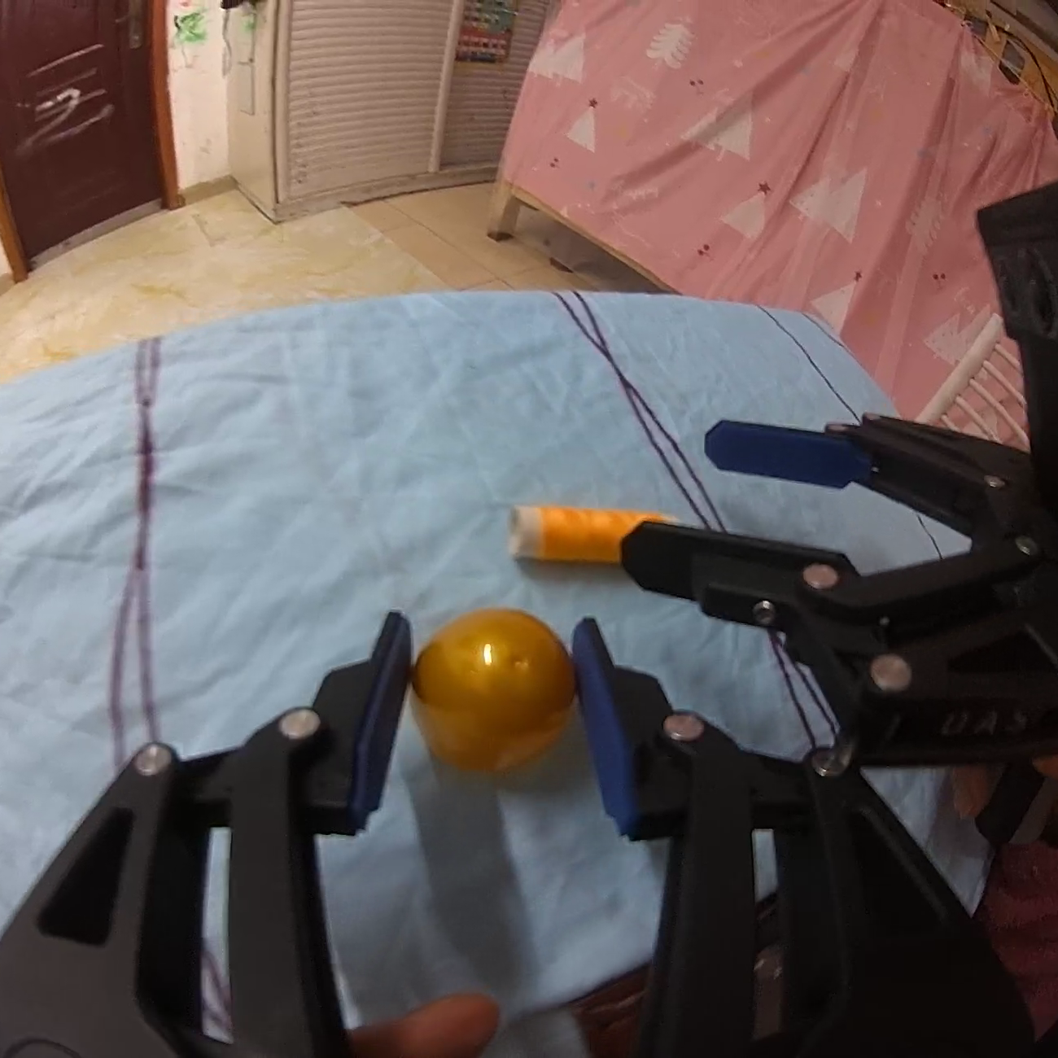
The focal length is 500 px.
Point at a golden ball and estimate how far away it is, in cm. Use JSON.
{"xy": [493, 677], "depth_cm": 9.8}
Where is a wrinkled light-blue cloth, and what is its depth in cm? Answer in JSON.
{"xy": [344, 456], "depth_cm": 16.7}
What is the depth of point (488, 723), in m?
0.10
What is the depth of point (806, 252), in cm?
98.5
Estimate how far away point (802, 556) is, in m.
0.09
